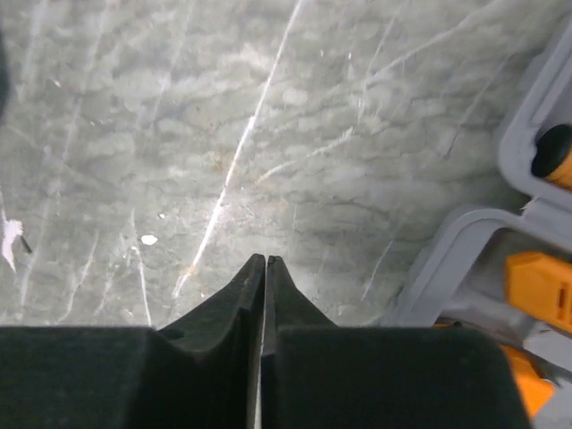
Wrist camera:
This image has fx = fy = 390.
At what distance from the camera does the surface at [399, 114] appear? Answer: 0.150 m
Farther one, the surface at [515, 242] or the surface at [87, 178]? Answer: the surface at [87, 178]
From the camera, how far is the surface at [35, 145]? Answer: 0.185 m
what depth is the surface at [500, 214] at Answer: 0.138 m
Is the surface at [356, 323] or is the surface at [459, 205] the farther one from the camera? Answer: the surface at [356, 323]
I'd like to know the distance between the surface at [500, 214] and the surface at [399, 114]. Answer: 0.052 m
